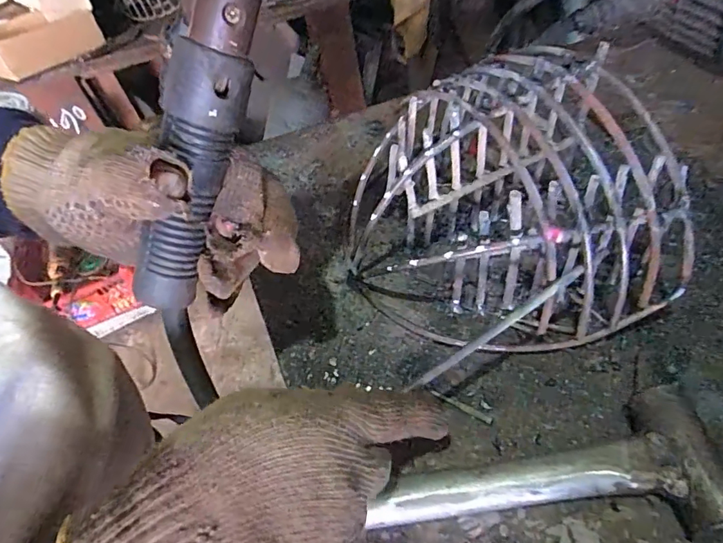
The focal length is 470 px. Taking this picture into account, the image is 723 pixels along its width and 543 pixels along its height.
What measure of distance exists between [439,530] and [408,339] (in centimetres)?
11.7

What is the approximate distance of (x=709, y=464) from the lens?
230 millimetres

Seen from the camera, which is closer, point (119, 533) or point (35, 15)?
point (119, 533)

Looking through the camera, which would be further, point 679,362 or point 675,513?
point 679,362

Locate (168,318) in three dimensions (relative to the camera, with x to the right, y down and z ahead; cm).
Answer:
(-10.4, 2.5, 25.5)

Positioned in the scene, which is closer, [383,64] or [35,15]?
[35,15]

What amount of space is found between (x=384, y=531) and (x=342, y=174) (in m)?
0.295

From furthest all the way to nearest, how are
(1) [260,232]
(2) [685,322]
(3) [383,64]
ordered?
(3) [383,64] > (2) [685,322] > (1) [260,232]

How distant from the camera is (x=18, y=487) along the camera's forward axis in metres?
0.218

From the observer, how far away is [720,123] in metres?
0.437

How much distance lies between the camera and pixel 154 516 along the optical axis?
0.554 ft

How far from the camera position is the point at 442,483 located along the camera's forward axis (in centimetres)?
24.1

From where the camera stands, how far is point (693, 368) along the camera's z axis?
0.954ft

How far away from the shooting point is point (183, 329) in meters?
0.263

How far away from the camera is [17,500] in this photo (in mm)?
216

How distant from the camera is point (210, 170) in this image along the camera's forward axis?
0.221 metres

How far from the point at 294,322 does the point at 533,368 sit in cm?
16.3

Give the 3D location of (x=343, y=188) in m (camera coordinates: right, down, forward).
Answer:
(-0.016, -0.074, 0.423)

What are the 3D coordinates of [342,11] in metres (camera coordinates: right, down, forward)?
(-0.042, -0.580, 1.058)

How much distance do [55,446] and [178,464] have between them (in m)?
0.099

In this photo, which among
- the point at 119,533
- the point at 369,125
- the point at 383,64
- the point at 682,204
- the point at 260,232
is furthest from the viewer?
the point at 383,64

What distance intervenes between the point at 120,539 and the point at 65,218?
0.149 meters

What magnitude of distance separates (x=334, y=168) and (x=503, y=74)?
180 millimetres
